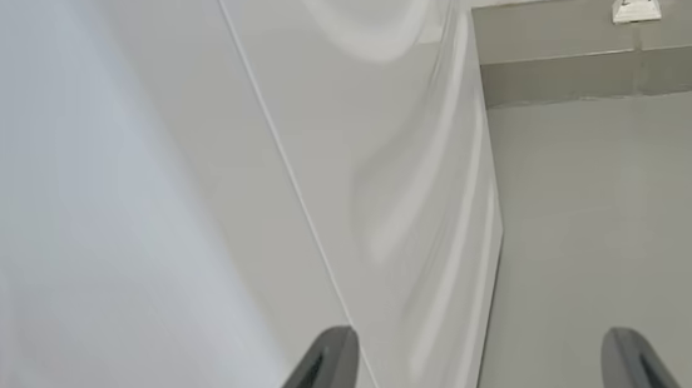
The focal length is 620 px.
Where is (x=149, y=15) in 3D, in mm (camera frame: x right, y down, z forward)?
(-51, -47, 180)

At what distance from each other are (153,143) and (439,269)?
0.287 meters

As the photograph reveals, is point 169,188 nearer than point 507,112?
Yes

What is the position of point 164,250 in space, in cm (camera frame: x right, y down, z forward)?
(-5.6, 1.9, 20.8)

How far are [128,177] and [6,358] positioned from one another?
14.0 centimetres

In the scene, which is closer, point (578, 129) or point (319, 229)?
point (319, 229)

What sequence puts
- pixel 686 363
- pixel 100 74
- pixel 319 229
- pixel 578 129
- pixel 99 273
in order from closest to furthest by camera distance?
pixel 100 74
pixel 99 273
pixel 319 229
pixel 686 363
pixel 578 129

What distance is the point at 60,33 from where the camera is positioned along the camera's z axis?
0.550 ft

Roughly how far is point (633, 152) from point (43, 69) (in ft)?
2.446

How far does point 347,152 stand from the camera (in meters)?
0.294

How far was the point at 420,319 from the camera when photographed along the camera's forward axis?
1.280ft

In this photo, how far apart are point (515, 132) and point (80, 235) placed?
0.750 metres

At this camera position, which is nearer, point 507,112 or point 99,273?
point 99,273

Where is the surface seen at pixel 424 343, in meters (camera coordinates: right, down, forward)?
(0.051, 0.098, 0.393)

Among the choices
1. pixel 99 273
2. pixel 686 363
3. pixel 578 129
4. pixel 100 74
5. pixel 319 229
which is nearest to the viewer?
pixel 100 74

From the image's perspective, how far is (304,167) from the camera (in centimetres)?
25.3

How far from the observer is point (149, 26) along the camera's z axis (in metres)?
0.179

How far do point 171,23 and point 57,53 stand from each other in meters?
0.031

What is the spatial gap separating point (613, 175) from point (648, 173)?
4.3cm

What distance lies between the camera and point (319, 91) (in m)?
0.270

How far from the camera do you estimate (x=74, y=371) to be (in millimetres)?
270

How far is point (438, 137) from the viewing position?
17.72 inches

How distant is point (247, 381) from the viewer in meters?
0.242
